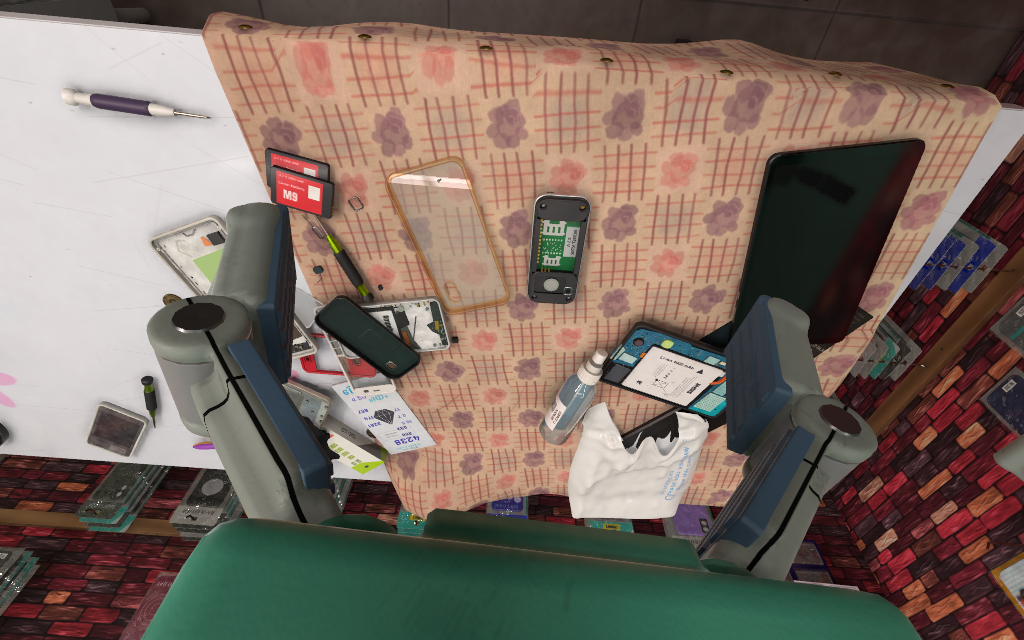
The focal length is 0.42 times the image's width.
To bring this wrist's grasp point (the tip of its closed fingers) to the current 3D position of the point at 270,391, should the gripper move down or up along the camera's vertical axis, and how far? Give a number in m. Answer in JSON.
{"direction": "down", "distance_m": 0.021}

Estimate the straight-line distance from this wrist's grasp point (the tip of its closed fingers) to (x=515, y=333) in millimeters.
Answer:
383

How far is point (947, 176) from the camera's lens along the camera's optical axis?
0.38m

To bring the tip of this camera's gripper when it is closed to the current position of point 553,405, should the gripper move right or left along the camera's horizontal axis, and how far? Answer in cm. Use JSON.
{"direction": "right", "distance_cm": 4.6}

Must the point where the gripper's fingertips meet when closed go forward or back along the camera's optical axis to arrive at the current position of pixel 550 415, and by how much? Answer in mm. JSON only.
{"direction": "forward", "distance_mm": 428}

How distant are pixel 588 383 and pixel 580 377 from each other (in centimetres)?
1.1

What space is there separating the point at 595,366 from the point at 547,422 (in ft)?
0.35

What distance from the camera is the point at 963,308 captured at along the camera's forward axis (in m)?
1.02

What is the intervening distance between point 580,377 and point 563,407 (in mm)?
46

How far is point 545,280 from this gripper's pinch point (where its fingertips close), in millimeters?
324

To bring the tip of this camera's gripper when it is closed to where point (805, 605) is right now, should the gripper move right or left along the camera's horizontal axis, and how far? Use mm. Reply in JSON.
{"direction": "right", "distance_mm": 24}

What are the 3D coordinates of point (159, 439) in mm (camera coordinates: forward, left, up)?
(661, 516, -175)

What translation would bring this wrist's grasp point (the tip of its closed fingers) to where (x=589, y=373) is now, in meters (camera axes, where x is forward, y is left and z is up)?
(0.377, -0.082, -0.069)

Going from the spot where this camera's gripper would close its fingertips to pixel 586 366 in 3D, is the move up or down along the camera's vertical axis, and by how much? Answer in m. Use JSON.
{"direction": "down", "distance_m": 0.062}

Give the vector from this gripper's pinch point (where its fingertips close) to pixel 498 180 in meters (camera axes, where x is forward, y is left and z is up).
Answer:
(0.271, 0.016, 0.113)

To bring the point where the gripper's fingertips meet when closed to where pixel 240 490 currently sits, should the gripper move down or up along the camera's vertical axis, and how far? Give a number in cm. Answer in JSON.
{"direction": "down", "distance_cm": 3.4}

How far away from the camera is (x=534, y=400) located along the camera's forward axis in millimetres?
578

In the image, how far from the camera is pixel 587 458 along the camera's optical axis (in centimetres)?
63.7

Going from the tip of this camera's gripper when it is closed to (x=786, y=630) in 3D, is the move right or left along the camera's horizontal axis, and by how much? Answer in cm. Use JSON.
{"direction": "right", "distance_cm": 2.1}

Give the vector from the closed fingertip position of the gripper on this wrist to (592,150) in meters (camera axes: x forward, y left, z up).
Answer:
(0.252, -0.063, 0.133)
